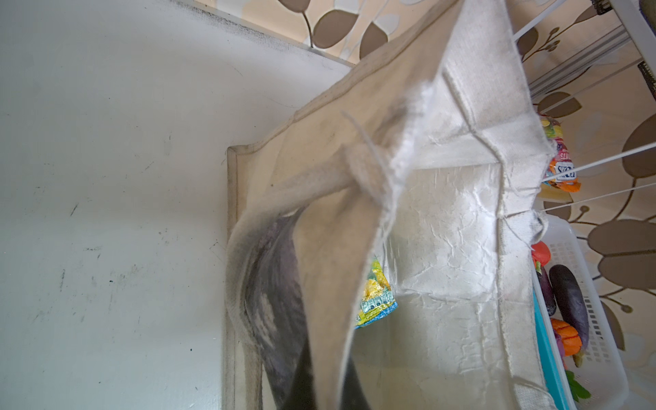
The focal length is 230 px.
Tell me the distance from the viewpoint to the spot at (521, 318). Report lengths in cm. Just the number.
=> 24.9
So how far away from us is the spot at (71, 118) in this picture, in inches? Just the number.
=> 10.7
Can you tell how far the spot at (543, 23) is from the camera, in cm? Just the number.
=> 53.5
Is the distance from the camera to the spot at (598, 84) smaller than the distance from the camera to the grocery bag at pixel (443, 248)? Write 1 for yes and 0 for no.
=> 0
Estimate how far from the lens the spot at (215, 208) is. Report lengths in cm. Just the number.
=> 31.4
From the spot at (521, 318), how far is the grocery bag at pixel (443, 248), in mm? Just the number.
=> 102
